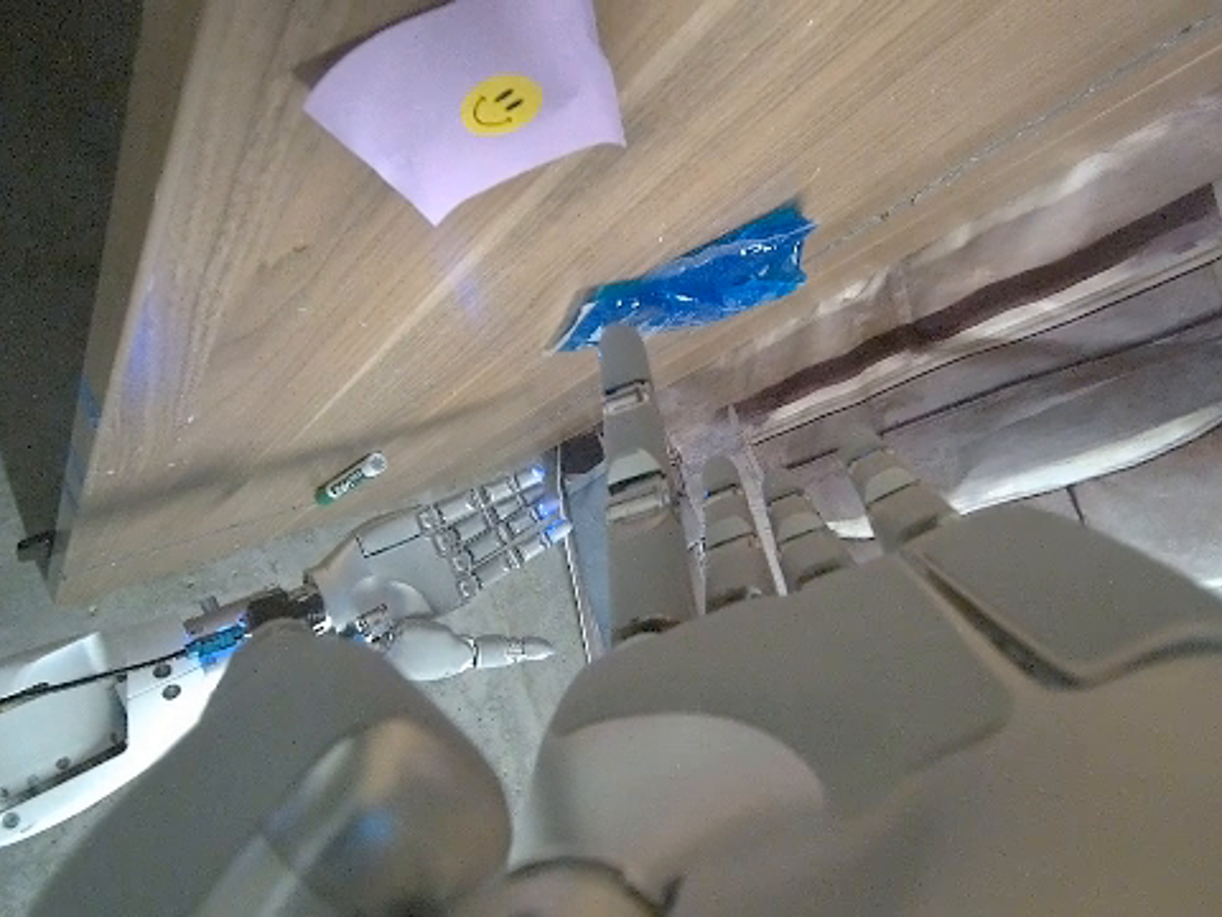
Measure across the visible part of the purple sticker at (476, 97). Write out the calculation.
True size ≈ 7.4 cm
Endpoints: (351, 151), (597, 46)
Size in pixels = √((597 - 351)² + (151 - 46)²) = 267 px
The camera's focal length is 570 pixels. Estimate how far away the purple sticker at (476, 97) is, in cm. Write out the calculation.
Depth = focal length × true size / size in pixels = 570 × 7.4 / 267 = 15.8 cm
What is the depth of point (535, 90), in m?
0.17
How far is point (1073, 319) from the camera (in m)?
0.64
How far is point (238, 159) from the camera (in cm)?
15.3
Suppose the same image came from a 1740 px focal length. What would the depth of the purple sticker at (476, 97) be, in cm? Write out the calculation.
Depth = focal length × true size / size in pixels = 1740 × 7.4 / 267 = 48.2 cm
